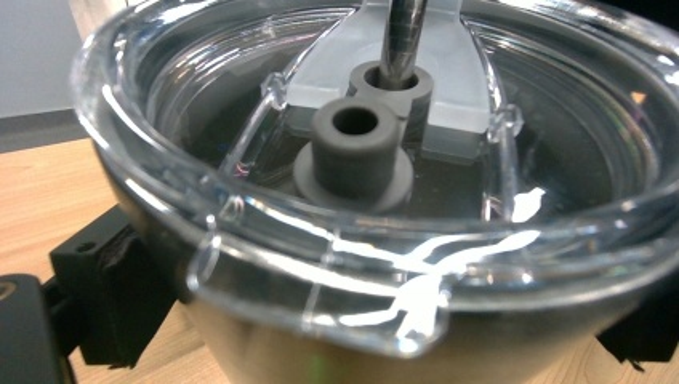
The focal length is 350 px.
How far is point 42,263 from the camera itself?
285mm

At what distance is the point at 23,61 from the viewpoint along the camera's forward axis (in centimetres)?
132.8

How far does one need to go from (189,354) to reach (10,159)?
32.7cm

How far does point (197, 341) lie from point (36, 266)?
15.5 cm

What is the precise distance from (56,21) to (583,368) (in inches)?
71.76

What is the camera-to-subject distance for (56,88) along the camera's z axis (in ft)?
4.720

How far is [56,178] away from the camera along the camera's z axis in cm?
36.5

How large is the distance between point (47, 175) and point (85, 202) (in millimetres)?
70

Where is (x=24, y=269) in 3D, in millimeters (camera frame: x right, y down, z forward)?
(-254, 63, 279)

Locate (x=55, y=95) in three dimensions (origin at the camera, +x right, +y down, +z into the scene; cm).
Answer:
(-119.5, -40.9, 144.8)

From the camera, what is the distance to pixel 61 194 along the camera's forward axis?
1.141ft

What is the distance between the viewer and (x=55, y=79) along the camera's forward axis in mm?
1417

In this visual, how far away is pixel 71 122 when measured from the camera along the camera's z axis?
1529 millimetres

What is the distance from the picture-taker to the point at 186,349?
0.247 meters
